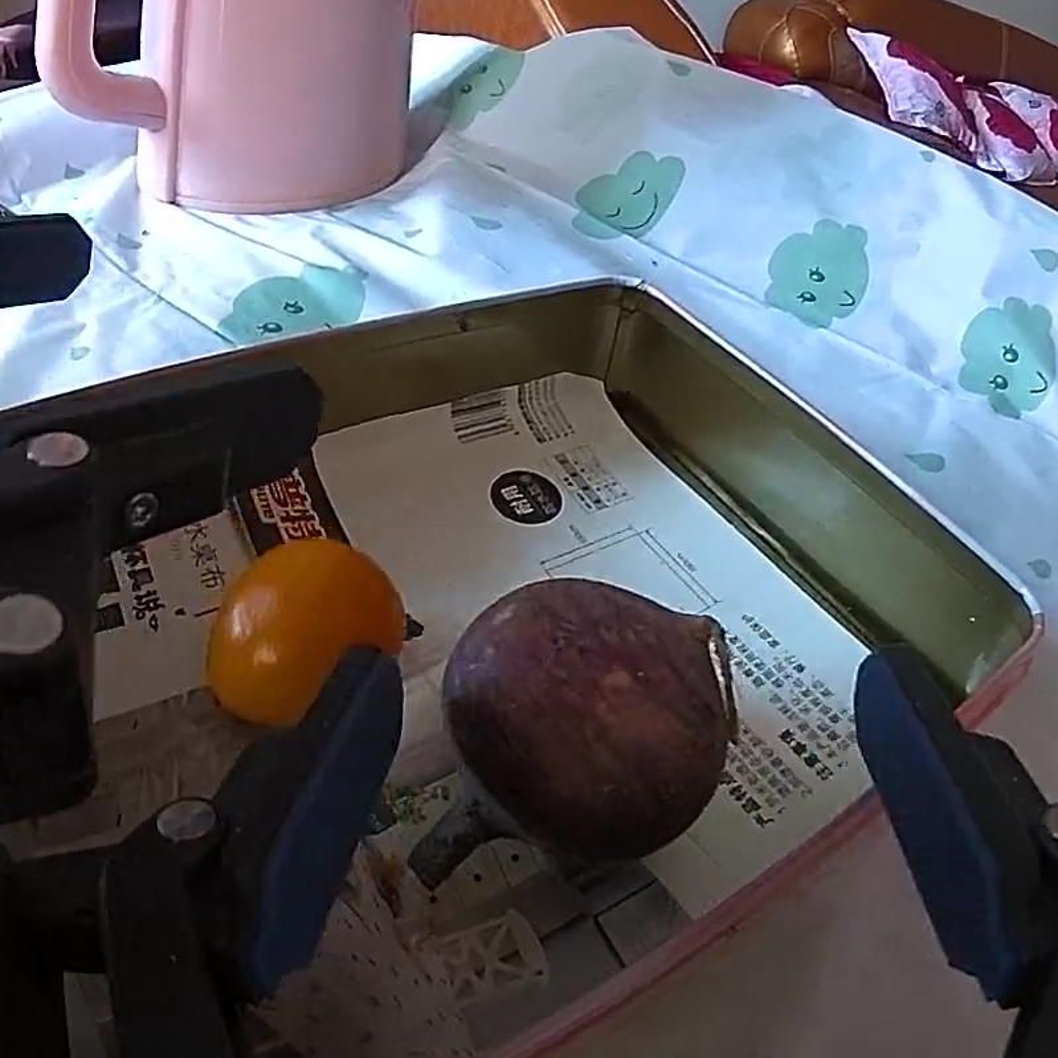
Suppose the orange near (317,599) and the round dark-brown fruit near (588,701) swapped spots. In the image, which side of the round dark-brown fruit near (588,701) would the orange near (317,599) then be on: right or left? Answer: right
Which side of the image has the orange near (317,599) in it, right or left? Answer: left
